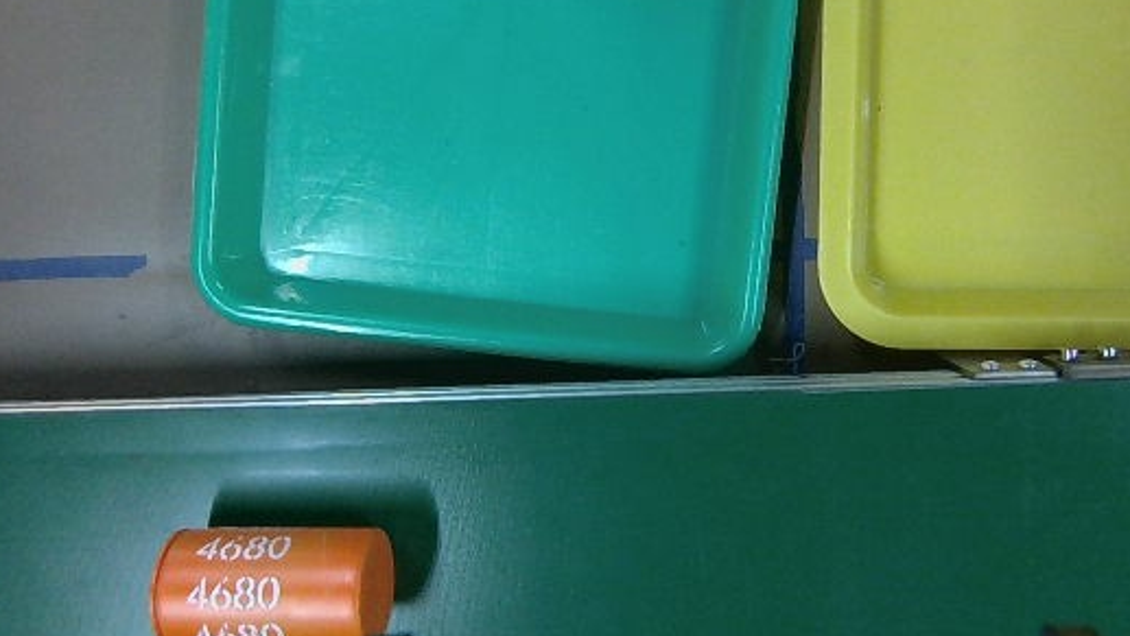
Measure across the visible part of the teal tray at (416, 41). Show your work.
Real span ≈ 24.9 cm
Endpoints: (209, 26), (787, 68)
Span in pixels = √((787 − 209)² + (68 − 26)²) = 580 px
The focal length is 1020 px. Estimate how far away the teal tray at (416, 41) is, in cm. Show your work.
Distance = focal length × real span / span in pixels = 1020 × 24.9 / 580 = 43.8 cm
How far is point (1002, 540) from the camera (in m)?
0.40
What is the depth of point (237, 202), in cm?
45.4
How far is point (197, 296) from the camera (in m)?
0.47
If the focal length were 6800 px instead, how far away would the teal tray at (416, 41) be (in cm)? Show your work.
Distance = focal length × real span / span in pixels = 6800 × 24.9 / 580 = 291.9 cm
